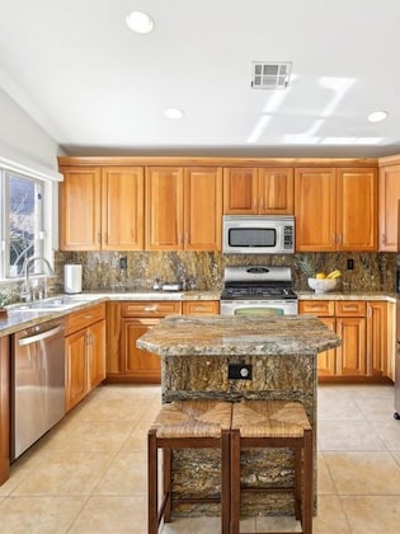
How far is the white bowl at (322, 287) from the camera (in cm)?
437.5
